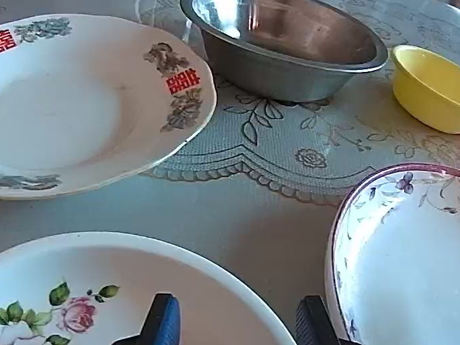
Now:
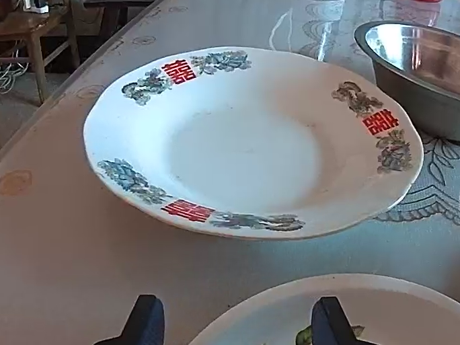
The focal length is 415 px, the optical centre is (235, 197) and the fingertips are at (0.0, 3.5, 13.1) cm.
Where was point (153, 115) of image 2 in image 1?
out of view
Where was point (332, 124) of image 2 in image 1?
[138, 86]
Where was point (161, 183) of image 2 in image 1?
out of view
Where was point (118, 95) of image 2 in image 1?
out of view
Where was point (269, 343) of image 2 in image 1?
[22, 300]
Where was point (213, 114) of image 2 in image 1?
[29, 81]
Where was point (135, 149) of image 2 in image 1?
out of view
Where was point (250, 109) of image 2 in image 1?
[65, 74]
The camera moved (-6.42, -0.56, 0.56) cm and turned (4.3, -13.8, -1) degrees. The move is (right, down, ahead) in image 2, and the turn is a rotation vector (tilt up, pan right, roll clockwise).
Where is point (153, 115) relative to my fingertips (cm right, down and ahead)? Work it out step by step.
Match in image 1: out of view, so can't triangulate
Estimated depth ≈ 26.5 cm
Right of the camera ≈ -5.4 cm
Down from the camera ≈ -5.4 cm
Offset = (right, down, depth) - fingertips = (-5.4, -5.4, 26.5) - (0.0, 3.5, 13.1) = (-5.4, -8.9, 13.4) cm
If I closed now, would that point be between the fingertips? no
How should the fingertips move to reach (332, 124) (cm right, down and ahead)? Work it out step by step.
Match in image 1: (138, 86)
Lens distortion: too large to triangulate
Estimated depth ≈ 27.7 cm
Right of the camera ≈ 6.7 cm
Down from the camera ≈ -5.0 cm
Offset = (right, down, depth) - fingertips = (6.7, -5.0, 27.7) - (0.0, 3.5, 13.1) = (6.7, -8.5, 14.6) cm
If I closed now, would that point be between the fingertips? no
